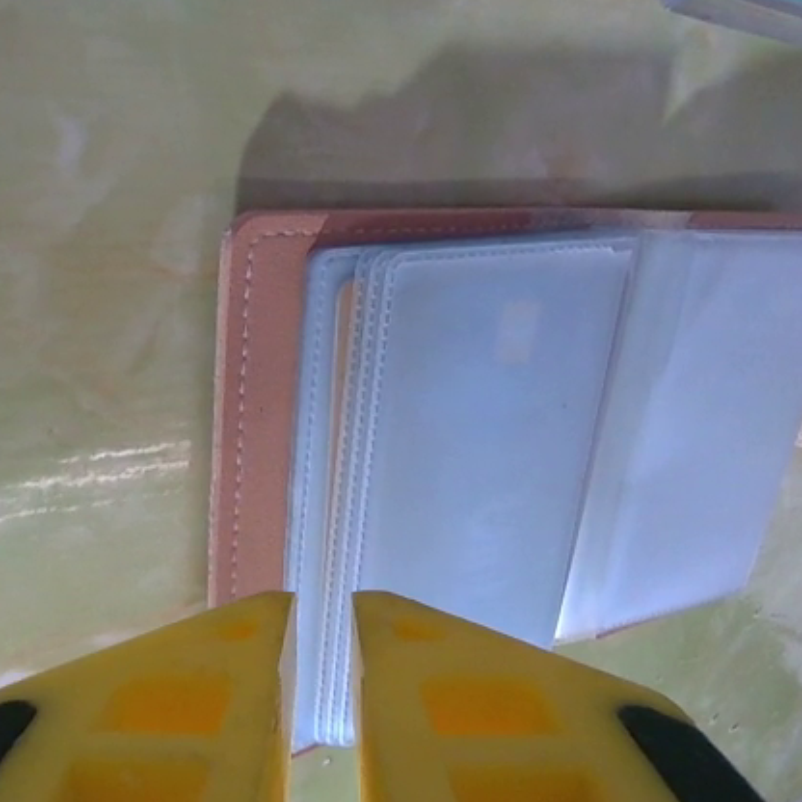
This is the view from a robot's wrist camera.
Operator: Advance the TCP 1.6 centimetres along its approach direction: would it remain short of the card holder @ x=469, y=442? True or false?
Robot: true
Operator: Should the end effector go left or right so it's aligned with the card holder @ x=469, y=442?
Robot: right
